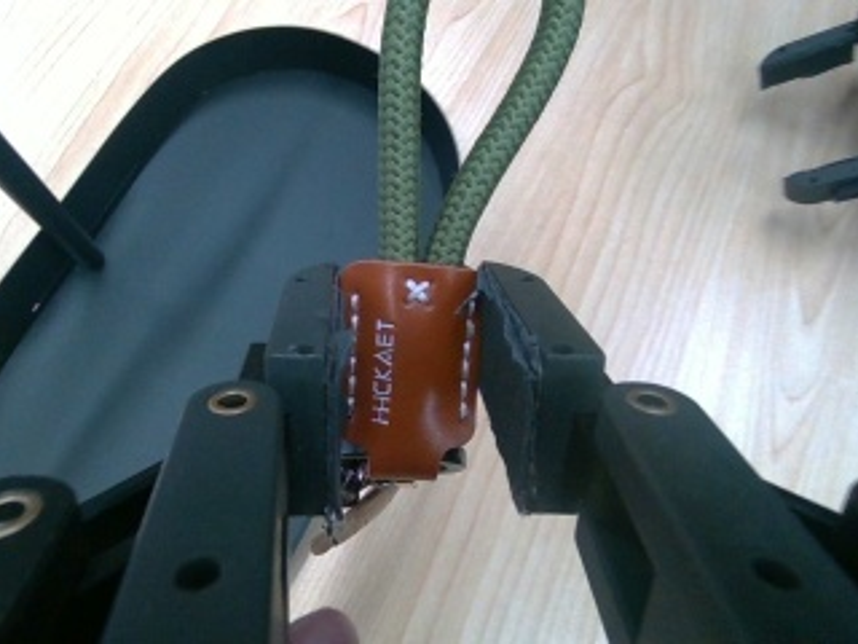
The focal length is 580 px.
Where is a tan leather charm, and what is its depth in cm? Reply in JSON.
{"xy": [408, 301], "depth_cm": 9.8}
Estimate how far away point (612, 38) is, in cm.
32.7
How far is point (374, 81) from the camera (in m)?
0.300
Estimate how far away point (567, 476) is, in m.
0.083
